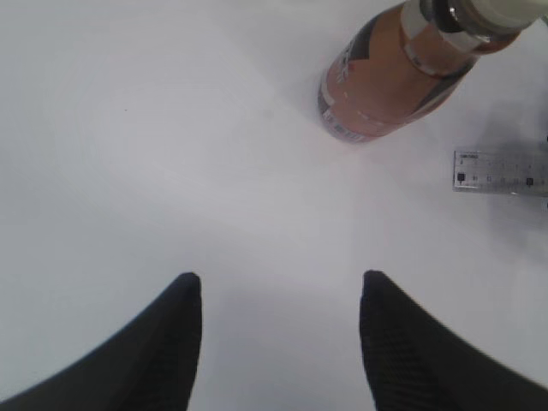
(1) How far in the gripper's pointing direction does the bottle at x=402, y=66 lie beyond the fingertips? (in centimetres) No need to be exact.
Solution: The bottle at x=402, y=66: 9cm.
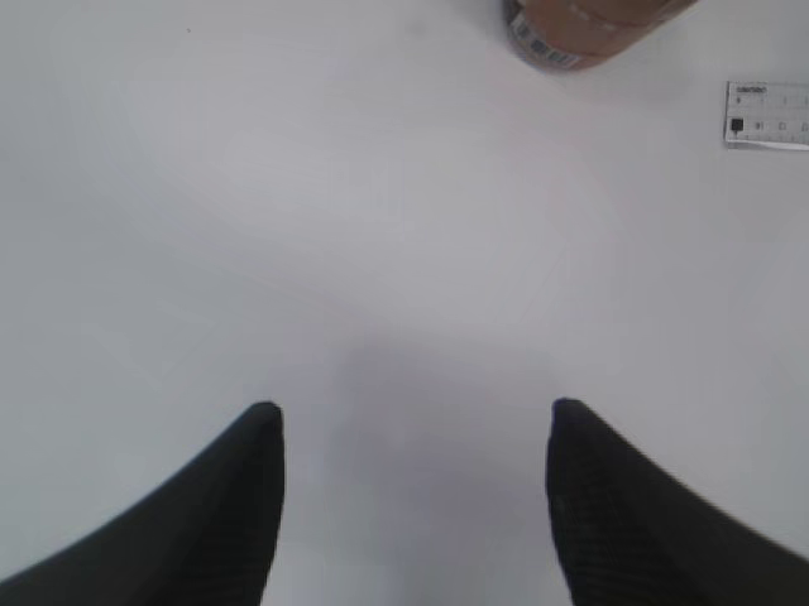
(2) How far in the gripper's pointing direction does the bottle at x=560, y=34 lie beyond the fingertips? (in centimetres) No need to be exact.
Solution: The bottle at x=560, y=34: 14cm.
